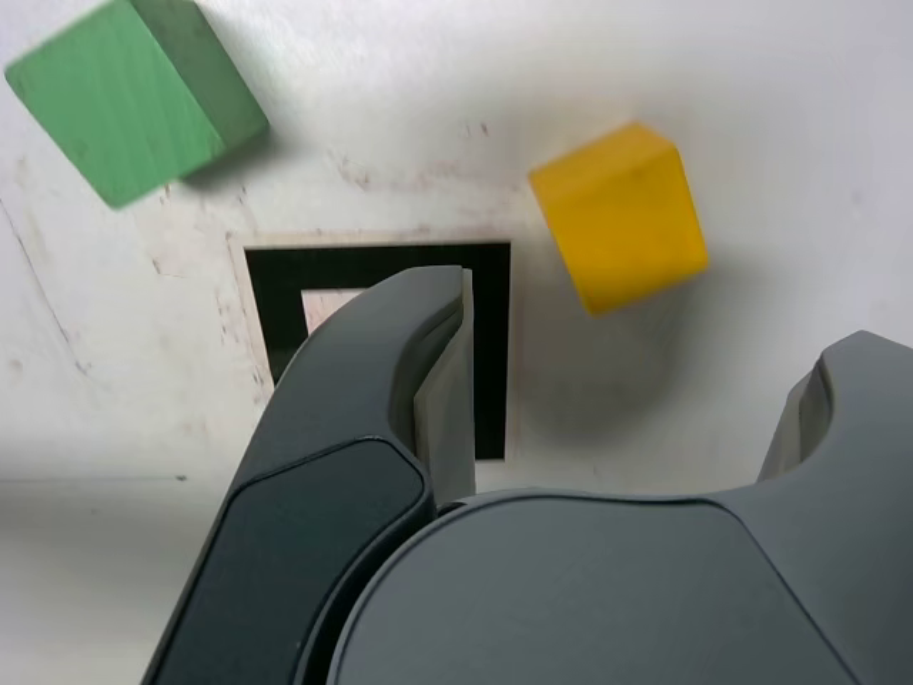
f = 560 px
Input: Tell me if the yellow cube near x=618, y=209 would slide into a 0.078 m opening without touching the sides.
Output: Yes.
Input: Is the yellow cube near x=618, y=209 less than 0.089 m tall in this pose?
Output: Yes.
